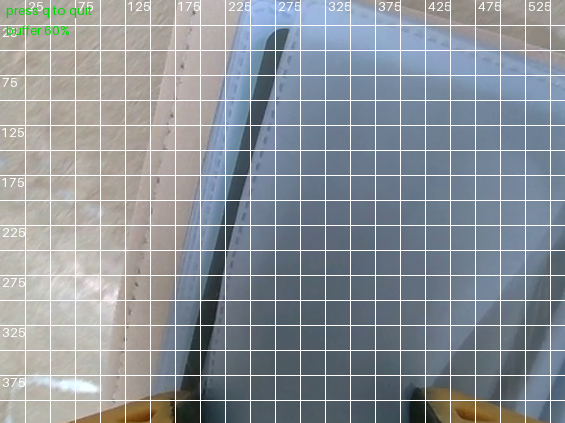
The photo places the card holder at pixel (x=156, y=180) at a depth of 103 mm.
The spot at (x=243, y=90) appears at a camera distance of 92 mm.
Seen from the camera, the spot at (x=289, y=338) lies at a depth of 91 mm.
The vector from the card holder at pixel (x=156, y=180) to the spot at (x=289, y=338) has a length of 41 mm.
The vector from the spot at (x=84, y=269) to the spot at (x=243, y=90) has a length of 51 mm.
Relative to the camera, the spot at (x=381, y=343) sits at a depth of 89 mm.
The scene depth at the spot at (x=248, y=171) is 90 mm.
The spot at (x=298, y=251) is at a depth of 89 mm.
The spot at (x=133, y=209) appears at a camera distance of 104 mm.
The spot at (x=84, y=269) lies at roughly 108 mm from the camera.
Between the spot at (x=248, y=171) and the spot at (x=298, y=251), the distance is 16 mm.
